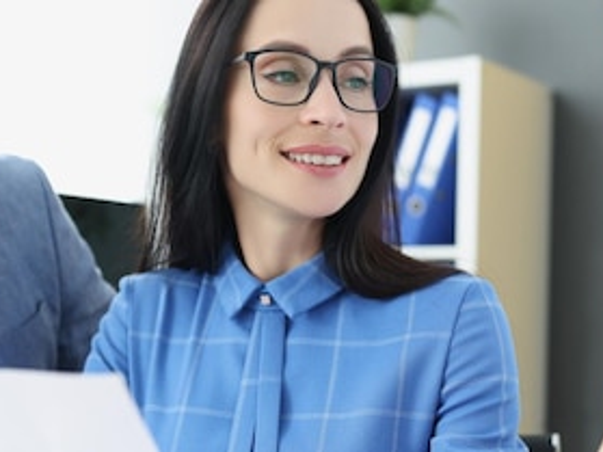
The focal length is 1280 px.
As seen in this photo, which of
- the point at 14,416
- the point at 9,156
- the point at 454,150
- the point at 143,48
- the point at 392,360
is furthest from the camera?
the point at 143,48

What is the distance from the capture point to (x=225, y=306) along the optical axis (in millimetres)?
1216

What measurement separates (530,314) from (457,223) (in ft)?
0.95

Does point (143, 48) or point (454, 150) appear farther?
point (143, 48)

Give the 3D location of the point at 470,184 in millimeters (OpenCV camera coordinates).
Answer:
(341, -83, 2587)

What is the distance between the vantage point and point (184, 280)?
1.27m

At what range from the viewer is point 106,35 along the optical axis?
306 cm

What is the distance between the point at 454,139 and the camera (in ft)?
8.71

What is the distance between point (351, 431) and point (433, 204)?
1.60 m

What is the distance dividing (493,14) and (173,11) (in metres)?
0.81

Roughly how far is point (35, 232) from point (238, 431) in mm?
527

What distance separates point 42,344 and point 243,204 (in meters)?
0.40

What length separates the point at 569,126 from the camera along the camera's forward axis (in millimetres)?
2827

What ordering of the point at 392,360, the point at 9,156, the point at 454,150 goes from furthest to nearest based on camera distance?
1. the point at 454,150
2. the point at 9,156
3. the point at 392,360

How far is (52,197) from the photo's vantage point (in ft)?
5.25

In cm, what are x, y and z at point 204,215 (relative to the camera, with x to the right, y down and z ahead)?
(-9, -1, 124)

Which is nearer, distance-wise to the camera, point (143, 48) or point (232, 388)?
point (232, 388)

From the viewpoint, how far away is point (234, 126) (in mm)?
1149

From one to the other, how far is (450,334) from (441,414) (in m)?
0.07

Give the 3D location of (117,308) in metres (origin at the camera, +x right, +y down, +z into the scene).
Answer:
(-0.18, 0.08, 1.28)

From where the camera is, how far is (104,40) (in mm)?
3051

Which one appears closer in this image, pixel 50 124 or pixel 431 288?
pixel 431 288

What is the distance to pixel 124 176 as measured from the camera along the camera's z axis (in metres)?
3.12
